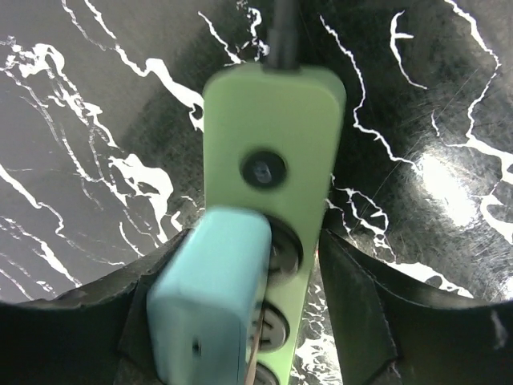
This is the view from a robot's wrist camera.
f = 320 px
finger-to-round power button located at 264,168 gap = 1.9 inches.
